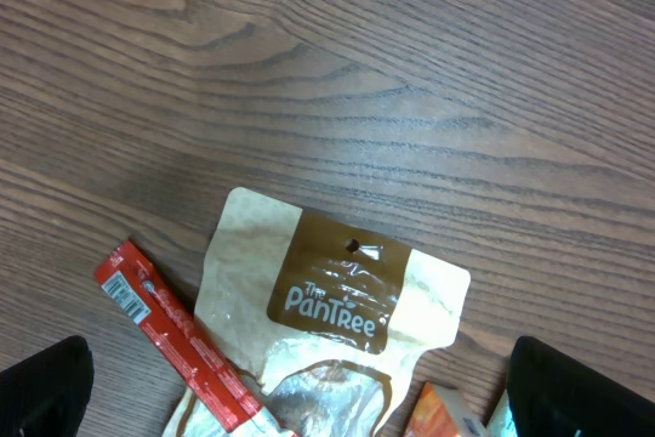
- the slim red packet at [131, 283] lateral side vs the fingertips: Left
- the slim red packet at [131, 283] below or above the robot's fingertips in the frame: Above
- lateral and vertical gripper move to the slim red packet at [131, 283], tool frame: 9.5 cm to the left and 6.4 cm down
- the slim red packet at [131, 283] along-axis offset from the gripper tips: 12.1 cm
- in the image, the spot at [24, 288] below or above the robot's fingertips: Above
